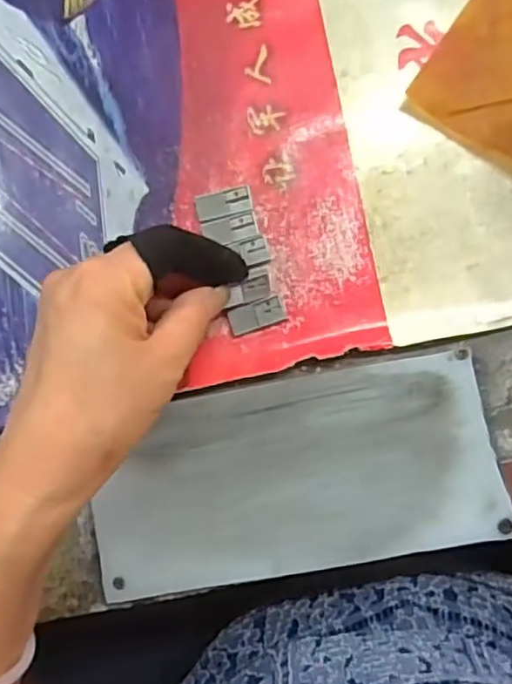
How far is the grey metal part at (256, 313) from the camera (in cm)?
32.8
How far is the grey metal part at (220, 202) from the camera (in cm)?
33.1
